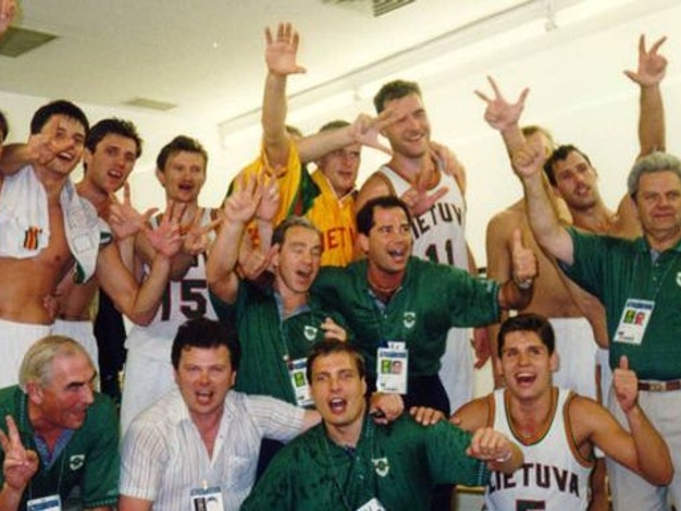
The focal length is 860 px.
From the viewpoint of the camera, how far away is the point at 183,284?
15.0 feet

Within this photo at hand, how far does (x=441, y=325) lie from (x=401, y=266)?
0.34 m

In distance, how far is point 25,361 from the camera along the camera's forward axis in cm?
346

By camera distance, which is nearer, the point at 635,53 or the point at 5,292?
the point at 5,292

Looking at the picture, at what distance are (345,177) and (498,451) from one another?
2246 millimetres

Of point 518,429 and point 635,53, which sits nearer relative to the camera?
point 518,429

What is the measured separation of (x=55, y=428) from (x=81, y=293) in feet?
4.15

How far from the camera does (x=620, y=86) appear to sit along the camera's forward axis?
23.8ft

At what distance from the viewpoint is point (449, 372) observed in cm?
453

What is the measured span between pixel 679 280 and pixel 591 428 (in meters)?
0.75

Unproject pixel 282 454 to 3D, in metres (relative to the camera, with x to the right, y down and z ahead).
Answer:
(-0.24, 0.81, 3.50)

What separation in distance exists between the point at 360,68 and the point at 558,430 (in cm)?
657

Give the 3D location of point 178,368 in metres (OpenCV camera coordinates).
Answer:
(-0.69, 0.48, 3.66)

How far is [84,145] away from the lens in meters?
4.58

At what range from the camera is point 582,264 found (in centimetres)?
391

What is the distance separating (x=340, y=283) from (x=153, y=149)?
7.60 meters

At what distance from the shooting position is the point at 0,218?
4.07 meters

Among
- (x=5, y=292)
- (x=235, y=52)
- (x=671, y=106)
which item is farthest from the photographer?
(x=235, y=52)

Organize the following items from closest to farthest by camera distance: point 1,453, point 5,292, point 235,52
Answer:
point 1,453
point 5,292
point 235,52

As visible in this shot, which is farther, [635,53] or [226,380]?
[635,53]

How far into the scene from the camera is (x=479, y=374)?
8.53 m

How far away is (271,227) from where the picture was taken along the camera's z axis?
13.7 ft

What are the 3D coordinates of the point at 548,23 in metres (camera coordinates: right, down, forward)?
(1.84, -2.05, 7.55)
